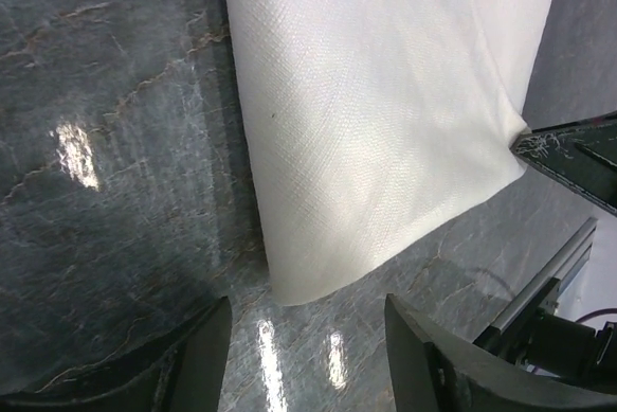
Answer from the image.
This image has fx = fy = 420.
- Is the cloth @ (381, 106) on the left or right of the gripper as seen in the photo?
- Right
- In the approach direction, what's the distance between the fingertips and the cloth (millimeters)?
- Roughly 64 millimeters
